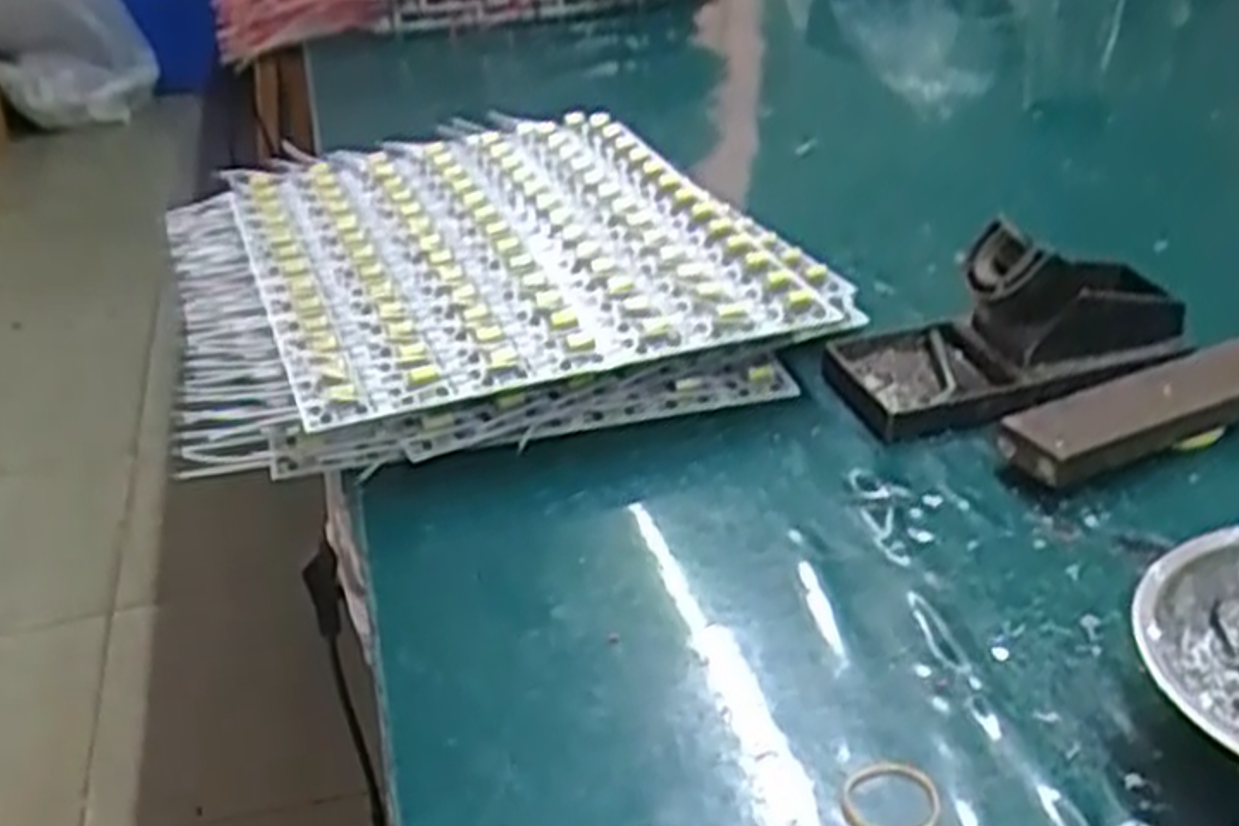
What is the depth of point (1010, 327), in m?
0.53
